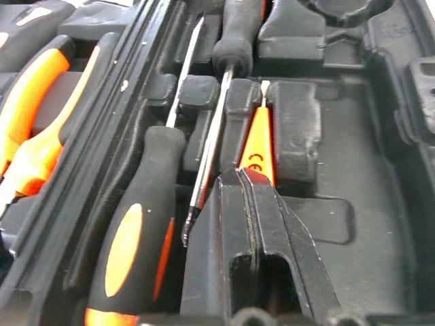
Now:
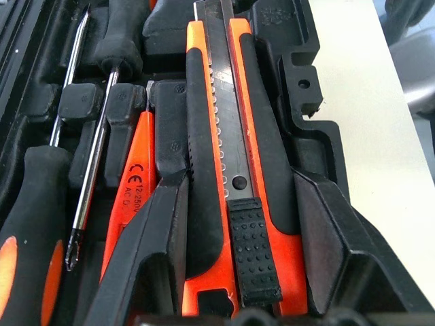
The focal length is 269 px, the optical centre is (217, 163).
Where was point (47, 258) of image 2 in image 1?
[164, 231]
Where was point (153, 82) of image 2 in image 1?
[269, 81]
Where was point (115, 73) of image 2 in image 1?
[229, 70]
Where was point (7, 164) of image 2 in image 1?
[129, 138]
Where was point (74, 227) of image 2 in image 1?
[192, 205]
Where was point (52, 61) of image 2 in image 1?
[169, 55]
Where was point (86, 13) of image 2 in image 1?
[202, 18]
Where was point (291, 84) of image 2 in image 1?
[423, 93]
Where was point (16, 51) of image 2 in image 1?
[144, 43]
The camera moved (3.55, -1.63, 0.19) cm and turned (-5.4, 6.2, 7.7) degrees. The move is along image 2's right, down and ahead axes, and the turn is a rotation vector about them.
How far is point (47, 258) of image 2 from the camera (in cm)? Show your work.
Same point in image 1: (164, 231)
Lens distortion: small
With the camera's turn undone = (164, 231) rotated by (5.4, -6.2, -7.7) degrees = (143, 214)
Shift in x = 143 − 47 = 96 px
Pixels from centre = 143 − 217 = -74 px
Depth = (focal length × move right − pixels from centre × move ahead) / shift = (269 × 3.55 − (-74) × 0.19) / 96 = (954.95 − (-14.06)) / 96 = 969.01 / 96 = 10.1 cm
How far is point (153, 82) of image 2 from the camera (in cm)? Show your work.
Same point in image 1: (269, 81)
Lens distortion: small
With the camera's turn undone = (269, 81) rotated by (5.4, -6.2, -7.7) degrees = (227, 49)
Shift in x = 227 − 153 = 74 px
Pixels from centre = 227 − 217 = 10 px
Depth = (focal length × move right − pixels from centre × move ahead) / shift = (269 × 3.55 − 10 × 0.19) / 74 = (954.95 − 1.9) / 74 = 953.05 / 74 = 12.9 cm
